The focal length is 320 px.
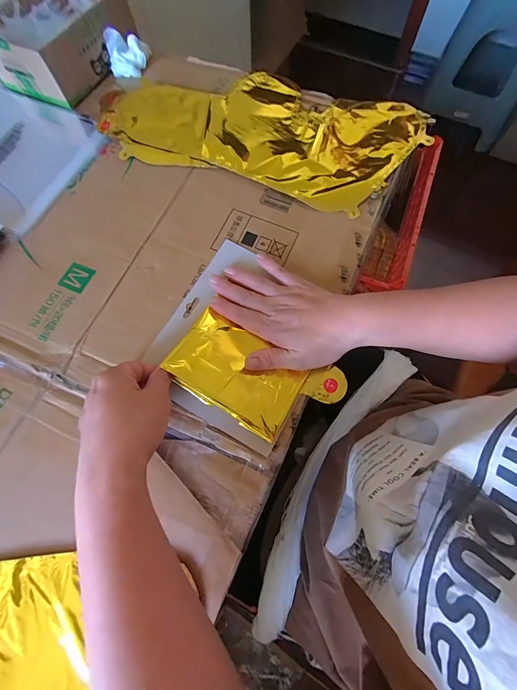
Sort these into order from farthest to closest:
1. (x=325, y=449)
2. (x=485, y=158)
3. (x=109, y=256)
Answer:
(x=485, y=158) > (x=325, y=449) > (x=109, y=256)

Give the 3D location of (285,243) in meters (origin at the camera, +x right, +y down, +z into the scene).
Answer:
(0.033, -0.123, 0.387)

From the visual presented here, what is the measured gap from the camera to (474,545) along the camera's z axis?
0.173 metres

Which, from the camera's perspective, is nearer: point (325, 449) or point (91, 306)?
point (91, 306)

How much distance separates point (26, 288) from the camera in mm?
370

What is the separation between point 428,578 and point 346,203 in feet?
1.262

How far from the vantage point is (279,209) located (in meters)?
0.403

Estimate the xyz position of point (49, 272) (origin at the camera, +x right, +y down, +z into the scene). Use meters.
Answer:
(-0.247, -0.085, 0.375)

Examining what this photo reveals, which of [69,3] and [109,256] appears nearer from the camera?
[109,256]

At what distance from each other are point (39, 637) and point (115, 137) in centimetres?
55.7

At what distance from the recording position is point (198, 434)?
12.44 inches

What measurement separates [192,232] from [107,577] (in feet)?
1.123

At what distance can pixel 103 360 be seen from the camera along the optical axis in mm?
337

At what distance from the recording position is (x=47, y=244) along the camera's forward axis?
39.0 centimetres

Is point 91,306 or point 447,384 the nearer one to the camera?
point 91,306

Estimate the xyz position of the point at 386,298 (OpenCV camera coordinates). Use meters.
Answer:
(0.126, -0.046, 0.311)

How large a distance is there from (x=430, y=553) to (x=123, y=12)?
2.477ft

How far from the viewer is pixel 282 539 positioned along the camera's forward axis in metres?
0.418

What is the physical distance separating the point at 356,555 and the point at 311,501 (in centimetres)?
10.1

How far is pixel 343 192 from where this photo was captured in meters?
0.407

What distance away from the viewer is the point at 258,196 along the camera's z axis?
0.407m

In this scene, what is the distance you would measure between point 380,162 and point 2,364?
51.6 cm

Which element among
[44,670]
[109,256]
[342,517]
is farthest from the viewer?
[109,256]
